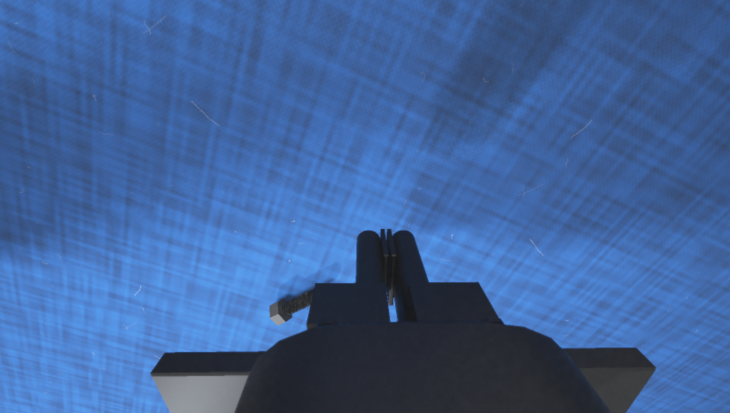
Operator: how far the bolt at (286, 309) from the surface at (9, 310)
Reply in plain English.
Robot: Taking depth into account, the bolt at (286, 309) and the surface at (9, 310) are 0.180 metres apart.
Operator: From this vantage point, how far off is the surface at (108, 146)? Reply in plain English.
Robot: The distance between the lens and the surface at (108, 146) is 0.131 metres.
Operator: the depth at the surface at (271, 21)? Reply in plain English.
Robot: The image puts the surface at (271, 21) at a depth of 0.109 metres.
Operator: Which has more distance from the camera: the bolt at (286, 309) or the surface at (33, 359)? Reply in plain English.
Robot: Between the bolt at (286, 309) and the surface at (33, 359), the one that lies farther from the camera is the surface at (33, 359).
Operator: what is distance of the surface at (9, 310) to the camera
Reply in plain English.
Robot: In camera coordinates, the surface at (9, 310) has a depth of 0.175 metres.
